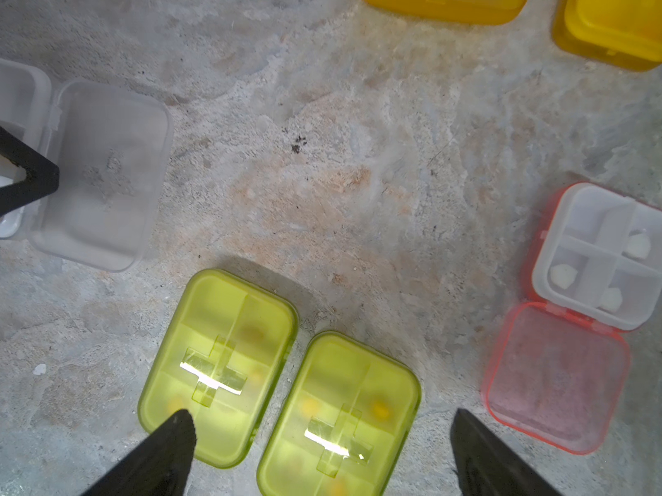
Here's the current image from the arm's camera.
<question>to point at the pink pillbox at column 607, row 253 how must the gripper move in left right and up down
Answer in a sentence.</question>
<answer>You point straight at the pink pillbox at column 607, row 253 after moving 17 cm to the right and 2 cm up.</answer>
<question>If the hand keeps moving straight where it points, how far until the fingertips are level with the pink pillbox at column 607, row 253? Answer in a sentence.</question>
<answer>Only counting the approach direction, the pink pillbox at column 607, row 253 is forward of the fingertip plane by 8 cm.</answer>
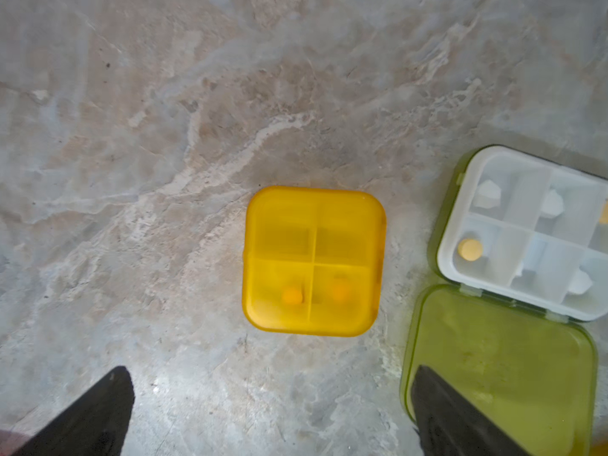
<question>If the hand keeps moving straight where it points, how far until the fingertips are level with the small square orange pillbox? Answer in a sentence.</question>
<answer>Only counting the approach direction, the small square orange pillbox is forward of the fingertip plane by 6 cm.</answer>
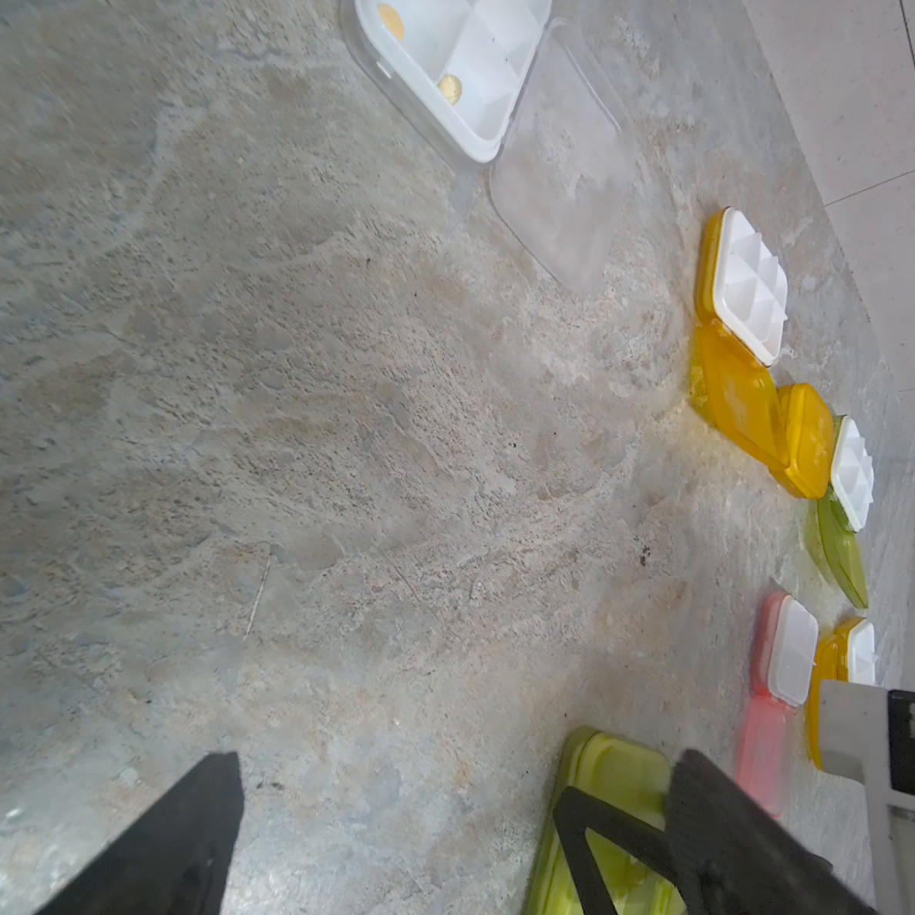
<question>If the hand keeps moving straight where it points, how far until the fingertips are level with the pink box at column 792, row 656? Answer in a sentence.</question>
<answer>Only counting the approach direction, the pink box at column 792, row 656 is forward of the fingertip plane by 20 cm.</answer>
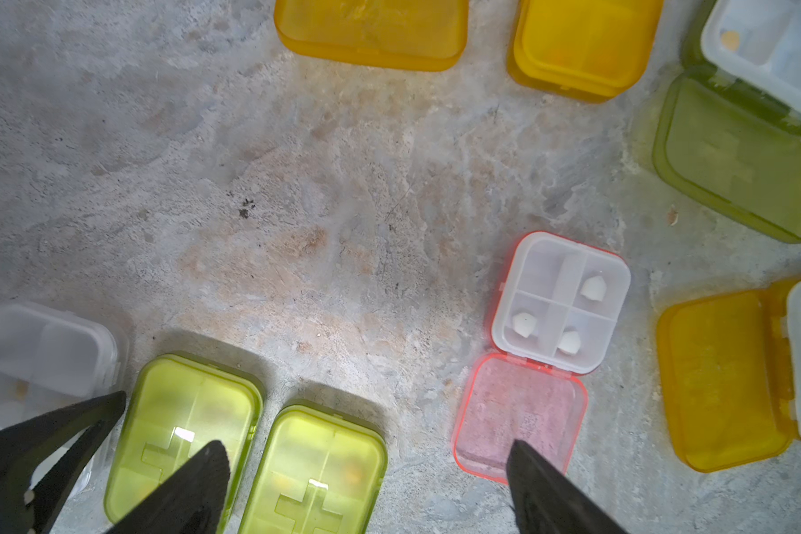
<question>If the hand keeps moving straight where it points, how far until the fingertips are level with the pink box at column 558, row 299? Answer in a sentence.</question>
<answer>Only counting the approach direction, the pink box is forward of the fingertip plane by 9 cm.</answer>
